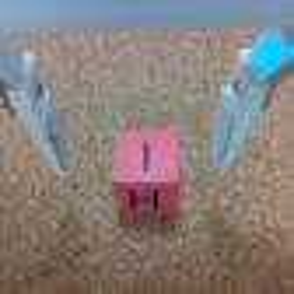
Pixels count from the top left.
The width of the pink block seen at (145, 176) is 3.3 centimetres.
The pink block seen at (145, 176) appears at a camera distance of 19.2 centimetres.
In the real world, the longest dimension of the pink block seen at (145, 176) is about 4.8 centimetres.
